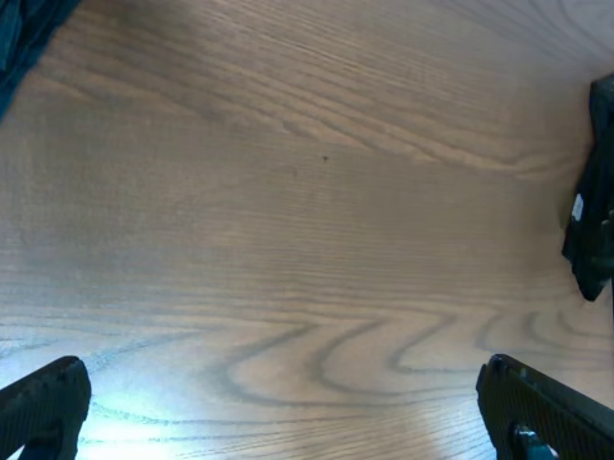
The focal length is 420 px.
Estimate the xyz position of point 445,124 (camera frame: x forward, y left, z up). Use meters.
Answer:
(0.506, -0.166, 0.126)

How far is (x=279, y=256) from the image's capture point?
15.11 inches

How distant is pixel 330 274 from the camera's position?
1.352 ft

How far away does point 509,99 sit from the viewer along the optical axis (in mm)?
572

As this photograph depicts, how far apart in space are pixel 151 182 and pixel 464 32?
437mm

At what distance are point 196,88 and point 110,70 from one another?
0.068 meters

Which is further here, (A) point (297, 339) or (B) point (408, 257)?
(B) point (408, 257)

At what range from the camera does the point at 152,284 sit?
1.068ft

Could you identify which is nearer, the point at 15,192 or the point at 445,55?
the point at 15,192

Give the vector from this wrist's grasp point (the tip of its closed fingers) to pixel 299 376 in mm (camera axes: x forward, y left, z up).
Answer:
(294, 1, -104)

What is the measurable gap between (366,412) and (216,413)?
16.1 cm

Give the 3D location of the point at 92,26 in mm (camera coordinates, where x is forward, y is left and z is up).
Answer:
(311, 166, 158)

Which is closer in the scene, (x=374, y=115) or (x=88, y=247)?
(x=88, y=247)

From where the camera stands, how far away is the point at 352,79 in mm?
437

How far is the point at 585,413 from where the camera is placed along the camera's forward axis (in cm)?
6.8

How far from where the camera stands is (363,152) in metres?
0.440

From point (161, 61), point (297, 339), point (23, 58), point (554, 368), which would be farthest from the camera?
point (554, 368)

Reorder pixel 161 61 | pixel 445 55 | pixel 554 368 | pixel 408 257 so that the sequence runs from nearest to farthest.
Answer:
pixel 161 61, pixel 408 257, pixel 445 55, pixel 554 368

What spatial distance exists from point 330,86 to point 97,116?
22.4 centimetres

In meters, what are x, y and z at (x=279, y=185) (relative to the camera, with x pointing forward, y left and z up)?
(0.387, 0.026, 0.041)

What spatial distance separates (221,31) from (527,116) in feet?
1.456

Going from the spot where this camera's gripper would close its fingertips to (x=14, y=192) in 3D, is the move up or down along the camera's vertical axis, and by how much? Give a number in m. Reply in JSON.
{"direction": "up", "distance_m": 0.060}

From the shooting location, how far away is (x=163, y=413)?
0.324 m

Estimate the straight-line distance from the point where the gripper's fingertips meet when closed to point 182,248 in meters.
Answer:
0.263

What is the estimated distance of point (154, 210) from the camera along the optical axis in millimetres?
329

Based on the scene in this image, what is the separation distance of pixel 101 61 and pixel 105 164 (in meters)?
0.080

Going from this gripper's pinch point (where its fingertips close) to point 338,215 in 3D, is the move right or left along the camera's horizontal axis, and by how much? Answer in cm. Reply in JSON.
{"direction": "right", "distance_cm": 3.7}
